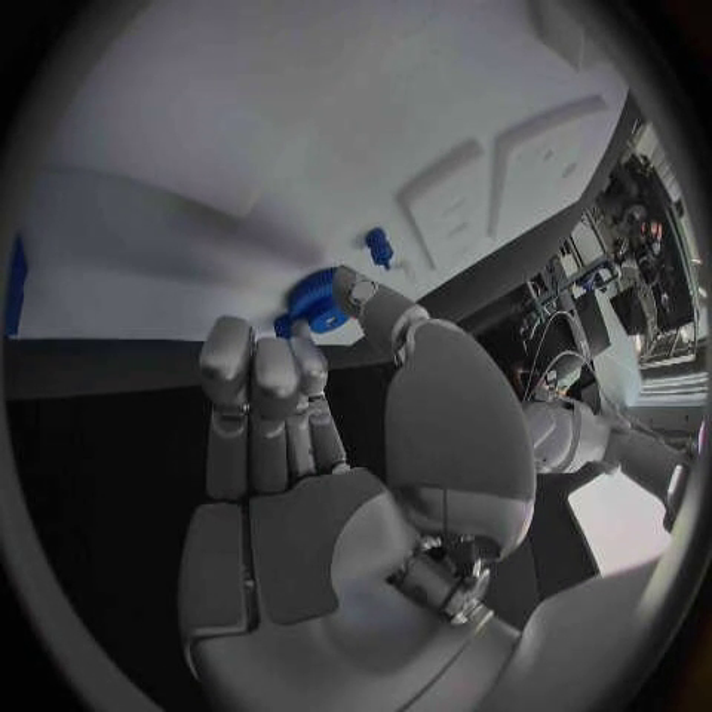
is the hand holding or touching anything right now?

Yes, it has a blue toothed, gear-like part at its thumb and fingertips.

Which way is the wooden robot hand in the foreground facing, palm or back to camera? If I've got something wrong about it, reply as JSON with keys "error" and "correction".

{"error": "the hand is not wooden", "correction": "it is a grey mechanical hand with smooth hard-looking panels"}

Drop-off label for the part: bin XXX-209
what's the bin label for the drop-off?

XXX-209

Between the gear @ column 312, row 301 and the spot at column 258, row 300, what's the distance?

Roughly 38 millimetres.

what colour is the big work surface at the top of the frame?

white or light grey

